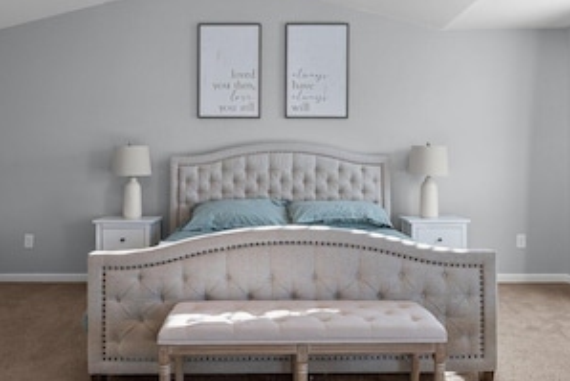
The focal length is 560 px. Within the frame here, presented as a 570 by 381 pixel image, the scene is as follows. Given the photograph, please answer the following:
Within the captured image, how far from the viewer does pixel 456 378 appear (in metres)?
2.93

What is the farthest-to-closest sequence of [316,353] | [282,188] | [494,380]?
[282,188]
[494,380]
[316,353]

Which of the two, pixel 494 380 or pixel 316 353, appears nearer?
pixel 316 353

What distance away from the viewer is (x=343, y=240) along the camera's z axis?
108 inches

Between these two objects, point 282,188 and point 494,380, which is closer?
point 494,380

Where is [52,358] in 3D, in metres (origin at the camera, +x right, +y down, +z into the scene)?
(-1.30, 0.93, 3.17)

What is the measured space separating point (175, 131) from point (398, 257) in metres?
2.95

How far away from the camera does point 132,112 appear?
5.07m

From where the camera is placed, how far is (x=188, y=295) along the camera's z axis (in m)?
2.67

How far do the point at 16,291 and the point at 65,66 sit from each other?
2032mm

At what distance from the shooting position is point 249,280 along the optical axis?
2728 mm

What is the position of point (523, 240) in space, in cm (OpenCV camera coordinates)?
(216, 44, 519)

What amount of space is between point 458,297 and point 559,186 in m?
3.01

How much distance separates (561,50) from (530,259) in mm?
1913

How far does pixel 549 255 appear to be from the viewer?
17.1ft

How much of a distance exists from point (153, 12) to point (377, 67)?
2.11 m

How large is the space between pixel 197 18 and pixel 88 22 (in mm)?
1002

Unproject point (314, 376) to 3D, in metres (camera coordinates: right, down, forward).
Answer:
(0.15, 0.93, 2.90)

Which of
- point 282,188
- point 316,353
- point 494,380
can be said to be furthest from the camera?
point 282,188

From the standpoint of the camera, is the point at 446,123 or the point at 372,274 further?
the point at 446,123

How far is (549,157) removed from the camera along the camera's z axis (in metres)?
5.14

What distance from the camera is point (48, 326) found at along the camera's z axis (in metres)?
3.79

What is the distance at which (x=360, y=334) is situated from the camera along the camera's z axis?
229 cm
